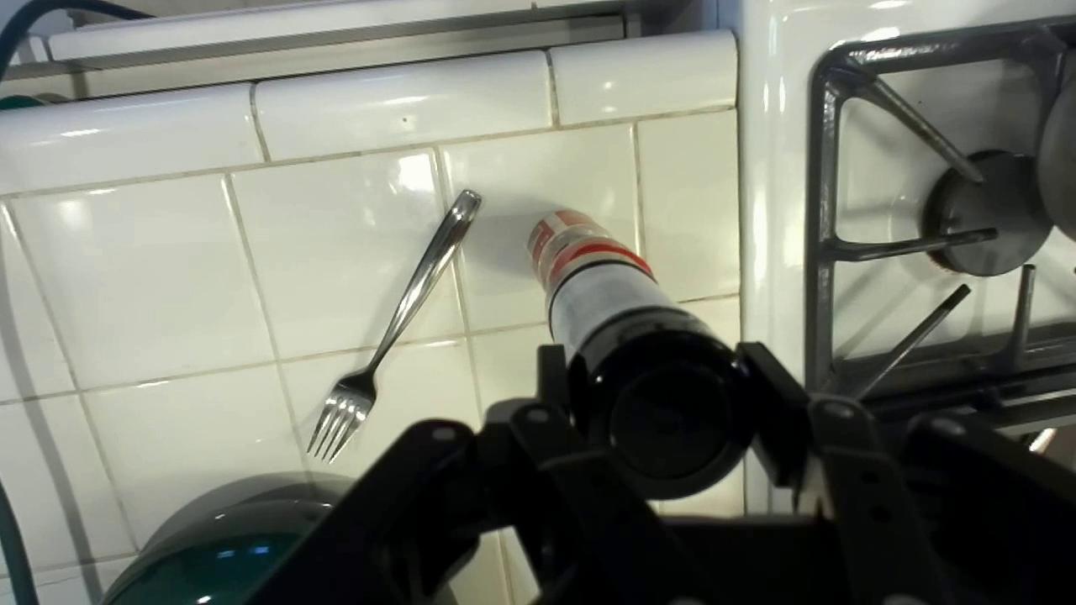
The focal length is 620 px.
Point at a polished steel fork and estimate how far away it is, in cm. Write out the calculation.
Pixel: (411, 307)
Endpoints: (315, 456), (479, 195)
Apparent size = sqrt((479 - 315)**2 + (456 - 195)**2) = 308 px
Physical size ~ 18.4 cm
Depth = focal length * physical size / apparent size = 620 * 18.4 / 308 = 37.0 cm
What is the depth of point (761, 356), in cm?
15.3
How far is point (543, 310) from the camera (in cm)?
37.0
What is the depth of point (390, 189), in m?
0.340
